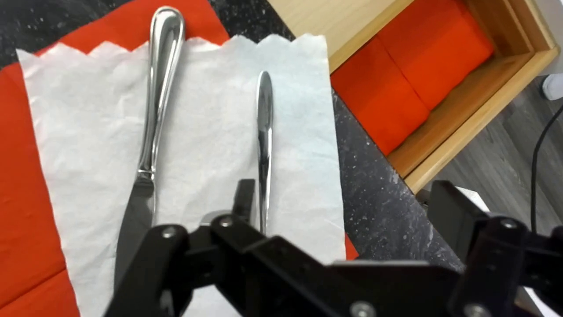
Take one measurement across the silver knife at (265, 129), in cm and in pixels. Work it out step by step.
Actual size ≈ 11.0 cm
Opposite edges: (264, 71), (267, 218)
Apparent size = √((267 - 264)² + (218 - 71)²) = 147 px
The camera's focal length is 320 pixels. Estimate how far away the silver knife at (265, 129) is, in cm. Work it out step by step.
Distance = focal length × actual size / apparent size = 320 × 11.0 / 147 = 23.9 cm
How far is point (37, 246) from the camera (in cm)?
21.4
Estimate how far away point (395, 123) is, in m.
0.423
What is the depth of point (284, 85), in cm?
23.7
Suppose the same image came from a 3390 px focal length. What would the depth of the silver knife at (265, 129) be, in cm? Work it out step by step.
Distance = focal length × actual size / apparent size = 3390 × 11.0 / 147 = 253.7 cm
